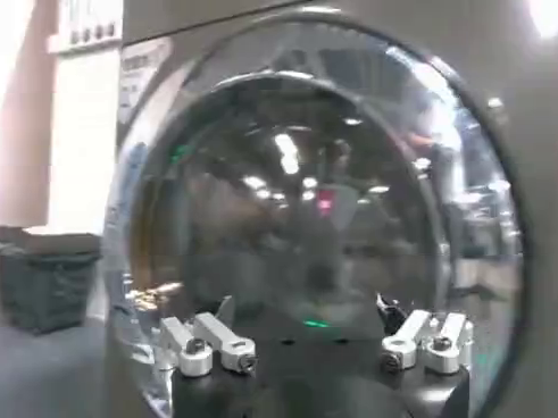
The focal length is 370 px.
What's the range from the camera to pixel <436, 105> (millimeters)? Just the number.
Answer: 358
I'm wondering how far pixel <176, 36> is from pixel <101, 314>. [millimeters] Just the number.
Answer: 1698
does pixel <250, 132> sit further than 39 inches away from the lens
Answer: No.
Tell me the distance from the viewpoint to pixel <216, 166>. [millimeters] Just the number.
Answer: 509
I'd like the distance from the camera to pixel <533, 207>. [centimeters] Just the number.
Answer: 32.1
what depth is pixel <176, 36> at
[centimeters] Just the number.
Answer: 52.2
